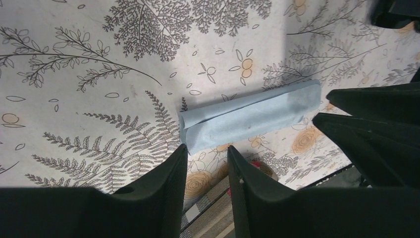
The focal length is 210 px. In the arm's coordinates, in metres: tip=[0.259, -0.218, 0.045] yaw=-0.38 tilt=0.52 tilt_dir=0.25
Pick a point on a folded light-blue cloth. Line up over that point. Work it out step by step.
Folded light-blue cloth: at (248, 119)
Spot straight below the gripper: (192, 125)
Gap right in the image ≈ 0.053 m
Gap up in the image ≈ -0.006 m, after correcting for the viewing angle (in raw pixels, the point is above the landing spot)
Image right, in the arm's axes = (cos(yaw), sin(yaw)) = (cos(-0.38), sin(-0.38)) = (0.929, -0.371)
Image up, in the arm's axes = (-sin(yaw), cos(yaw)) = (0.371, 0.929)
Move = gap right × image right + gap up × image up = 0.053 × (0.929, -0.371) + (-0.006) × (0.371, 0.929) = (0.047, -0.025) m
Target = tip + move = (0.259, -0.218) + (0.047, -0.025) = (0.306, -0.243) m
Distance to move = √(0.047² + (-0.025)²) = 0.053 m
Already lined up (within 0.02 m)? 0.053 ≥ 0.02, so no
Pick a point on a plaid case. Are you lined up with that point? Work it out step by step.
Plaid case: at (217, 208)
Spot straight below the gripper: (192, 125)
Gap right in the image ≈ 0.016 m
Gap up in the image ≈ -0.092 m
Image right, in the arm's axes = (cos(yaw), sin(yaw)) = (cos(-0.38), sin(-0.38)) = (0.929, -0.371)
Image up, in the arm's axes = (-sin(yaw), cos(yaw)) = (0.371, 0.929)
Move = gap right × image right + gap up × image up = 0.016 × (0.929, -0.371) + (-0.092) × (0.371, 0.929) = (-0.019, -0.091) m
Target = tip + move = (0.259, -0.218) + (-0.019, -0.091) = (0.240, -0.309) m
Distance to move = √((-0.019)² + (-0.091)²) = 0.093 m
Lined up (within 0.02 m)? 0.093 ≥ 0.02, so no
